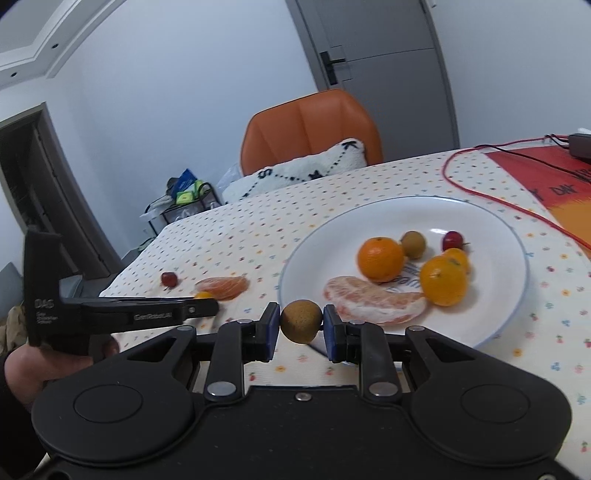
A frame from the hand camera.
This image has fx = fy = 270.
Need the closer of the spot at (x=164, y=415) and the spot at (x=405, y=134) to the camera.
the spot at (x=164, y=415)
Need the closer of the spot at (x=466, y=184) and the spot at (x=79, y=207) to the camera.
the spot at (x=466, y=184)
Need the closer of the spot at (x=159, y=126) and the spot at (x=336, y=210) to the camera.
the spot at (x=336, y=210)
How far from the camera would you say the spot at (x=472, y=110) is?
around 125 cm
